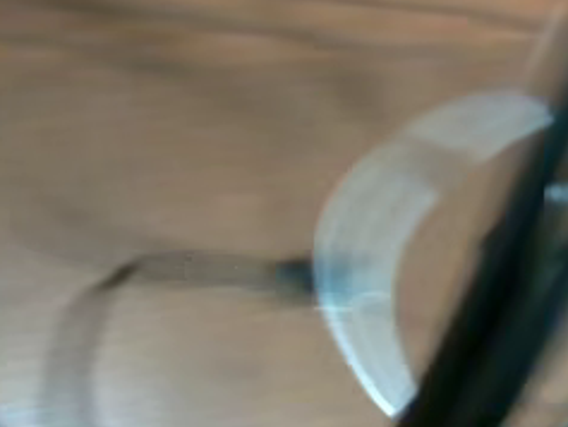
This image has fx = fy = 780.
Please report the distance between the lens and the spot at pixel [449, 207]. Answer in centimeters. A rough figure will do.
approximately 33 centimeters

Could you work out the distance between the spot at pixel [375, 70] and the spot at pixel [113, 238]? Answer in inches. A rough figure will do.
approximately 5 inches

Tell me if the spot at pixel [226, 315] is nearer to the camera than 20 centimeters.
nope

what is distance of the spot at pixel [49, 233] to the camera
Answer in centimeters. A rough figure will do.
approximately 28 centimeters

